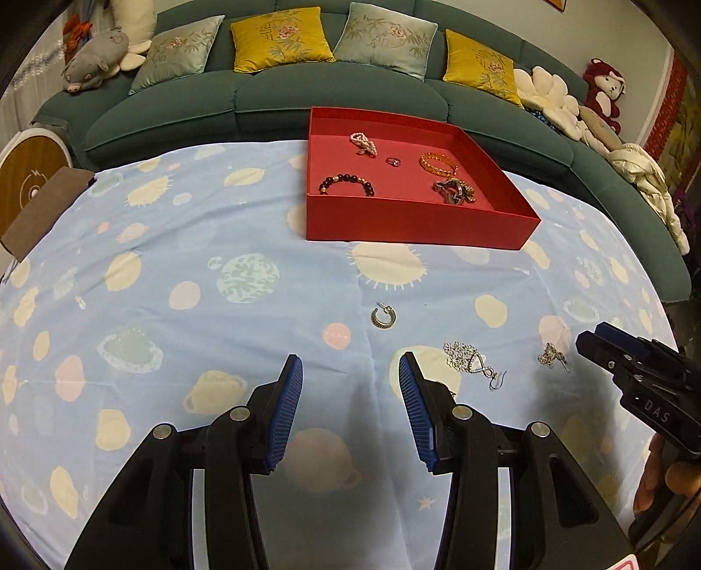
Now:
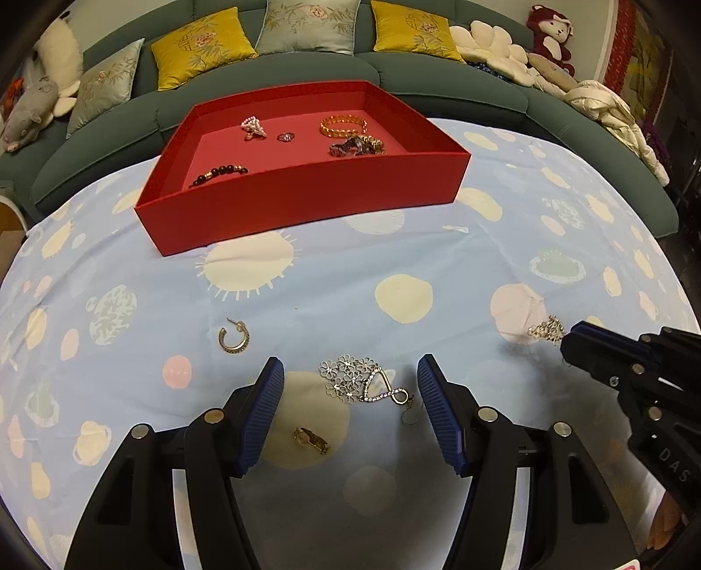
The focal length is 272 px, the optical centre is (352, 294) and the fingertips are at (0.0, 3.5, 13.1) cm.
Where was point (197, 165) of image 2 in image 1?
[317, 164]
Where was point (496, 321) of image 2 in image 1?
[541, 336]
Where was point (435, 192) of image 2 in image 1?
[511, 242]
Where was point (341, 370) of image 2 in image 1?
[456, 350]
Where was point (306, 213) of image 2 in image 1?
[425, 237]
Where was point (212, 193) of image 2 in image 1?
[362, 204]
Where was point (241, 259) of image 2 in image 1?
[384, 260]
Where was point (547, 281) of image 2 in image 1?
[573, 318]
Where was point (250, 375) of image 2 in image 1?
[398, 345]
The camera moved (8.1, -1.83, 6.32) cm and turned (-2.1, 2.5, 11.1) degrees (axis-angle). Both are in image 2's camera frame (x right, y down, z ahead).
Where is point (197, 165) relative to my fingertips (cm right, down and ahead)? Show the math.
Same point in image 1: (317, 164)
Lens distortion: too large to triangulate
Depth by eye ≈ 23.7 cm
Right of the camera ≈ -16.8 cm
Down from the camera ≈ -14.1 cm
Offset = (right, down, depth) − fingertips = (-16.8, -14.1, 23.7) − (0.0, 3.5, 13.1) = (-16.8, -17.6, 10.6) cm
Between the fingers? no
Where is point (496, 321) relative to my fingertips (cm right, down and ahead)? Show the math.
Same point in image 1: (541, 336)
Lens distortion: too large to triangulate
Depth by eye ≈ 15.0 cm
Right of the camera ≈ 8.8 cm
Down from the camera ≈ 1.6 cm
Offset = (right, down, depth) − fingertips = (8.8, 1.6, 15.0) − (0.0, 3.5, 13.1) = (8.8, -1.9, 1.9) cm
Between the fingers? no
